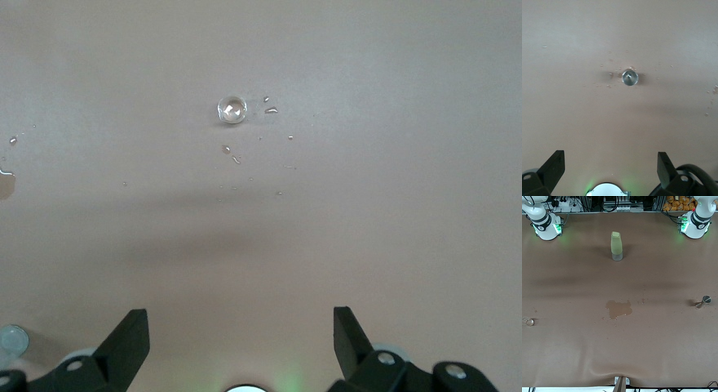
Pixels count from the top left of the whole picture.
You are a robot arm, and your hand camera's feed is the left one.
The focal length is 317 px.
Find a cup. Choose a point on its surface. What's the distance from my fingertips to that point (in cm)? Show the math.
Where the fingertips would meet: at (242, 312), depth ~ 16.4 cm
Cup: at (233, 108), depth ~ 60.9 cm
Ahead = object depth - fingertip depth = 60.9 - 16.4 = 44.5 cm
Right of the fingertips ~ -4.7 cm
Down from the fingertips ~ -23.0 cm
Distance = sqrt(ahead**2 + right**2 + down**2) = sqrt(44.5**2 + (-4.7)**2 + (-23.0)**2) = 50.3 cm
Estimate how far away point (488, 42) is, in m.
0.58
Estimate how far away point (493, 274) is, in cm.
66.1
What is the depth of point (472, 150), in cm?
61.6
